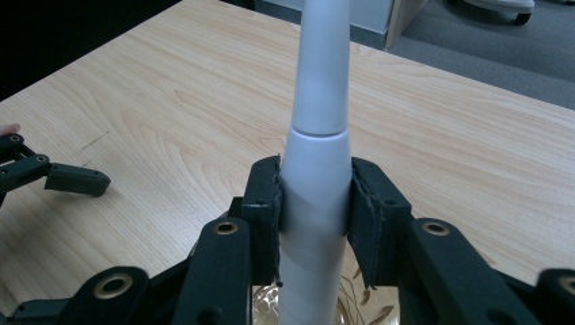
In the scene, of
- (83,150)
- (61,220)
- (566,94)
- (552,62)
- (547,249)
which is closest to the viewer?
(547,249)

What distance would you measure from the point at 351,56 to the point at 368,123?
11.0cm

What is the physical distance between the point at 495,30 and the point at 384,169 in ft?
5.08

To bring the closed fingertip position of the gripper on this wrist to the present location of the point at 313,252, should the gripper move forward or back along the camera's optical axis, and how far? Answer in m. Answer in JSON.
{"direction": "back", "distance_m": 0.018}

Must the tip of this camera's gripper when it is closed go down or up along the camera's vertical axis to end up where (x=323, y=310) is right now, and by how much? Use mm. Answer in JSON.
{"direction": "down", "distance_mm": 52}

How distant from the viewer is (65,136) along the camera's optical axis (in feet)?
0.95

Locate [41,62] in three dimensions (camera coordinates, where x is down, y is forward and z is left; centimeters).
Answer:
(-36.1, 106.1, 89.1)

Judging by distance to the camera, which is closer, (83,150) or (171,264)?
(171,264)

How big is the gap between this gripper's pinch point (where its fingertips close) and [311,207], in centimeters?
2.6

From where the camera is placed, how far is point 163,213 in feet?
0.76

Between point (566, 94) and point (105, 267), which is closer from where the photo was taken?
point (105, 267)

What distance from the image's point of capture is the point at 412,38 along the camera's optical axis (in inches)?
53.51

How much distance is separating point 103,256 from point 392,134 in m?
0.25

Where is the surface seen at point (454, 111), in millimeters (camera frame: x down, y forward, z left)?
(-48, 281, -161)

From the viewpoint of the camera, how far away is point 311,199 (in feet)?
0.28

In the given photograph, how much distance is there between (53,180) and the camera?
218mm

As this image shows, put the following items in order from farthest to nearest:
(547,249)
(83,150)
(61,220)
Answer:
(83,150)
(61,220)
(547,249)

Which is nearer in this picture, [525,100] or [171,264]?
[171,264]

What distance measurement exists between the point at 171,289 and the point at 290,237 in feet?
0.13

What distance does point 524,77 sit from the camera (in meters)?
1.16

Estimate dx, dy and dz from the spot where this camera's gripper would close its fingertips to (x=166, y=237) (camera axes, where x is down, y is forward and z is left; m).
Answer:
(0.050, 0.108, 0.099)

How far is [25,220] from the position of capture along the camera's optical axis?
0.24 meters

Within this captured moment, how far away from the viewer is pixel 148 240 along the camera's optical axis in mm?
219

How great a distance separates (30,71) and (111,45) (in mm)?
958

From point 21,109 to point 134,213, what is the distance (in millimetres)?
215

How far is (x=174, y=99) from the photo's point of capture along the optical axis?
1.028 ft

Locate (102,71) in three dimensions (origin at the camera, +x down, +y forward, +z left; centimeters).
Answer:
(-11.1, 35.5, 22.4)
